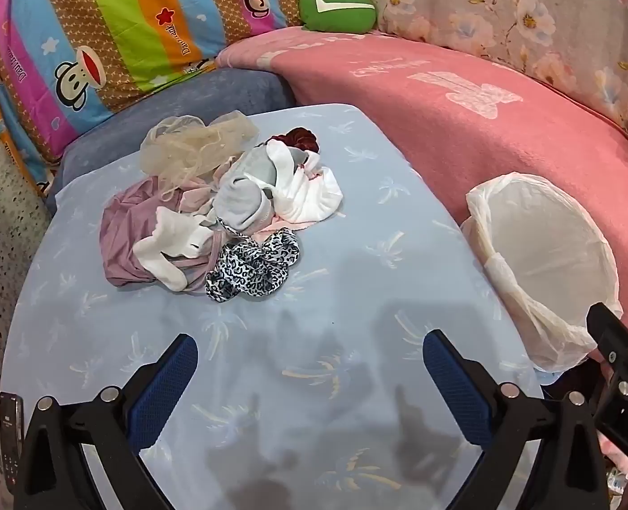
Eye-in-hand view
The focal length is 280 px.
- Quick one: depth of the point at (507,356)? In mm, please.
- Maybe 183 millimeters.
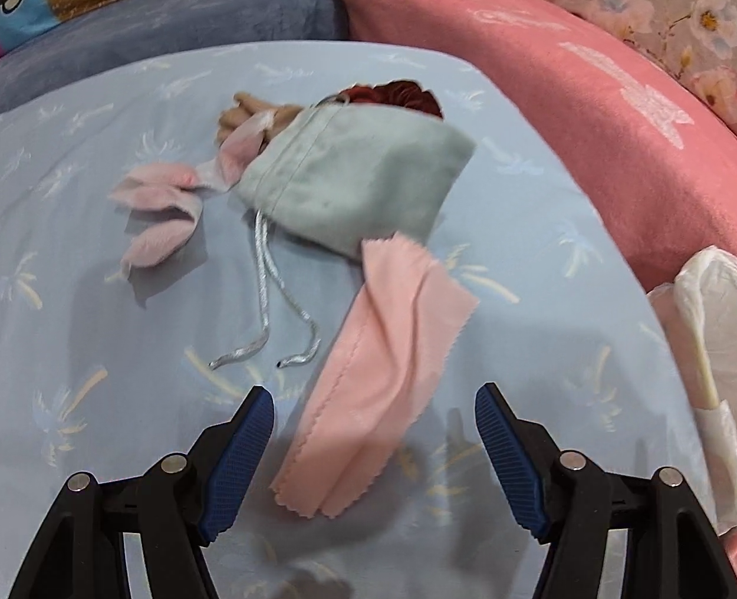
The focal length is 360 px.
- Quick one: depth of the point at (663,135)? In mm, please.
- Maybe 276 millimeters.
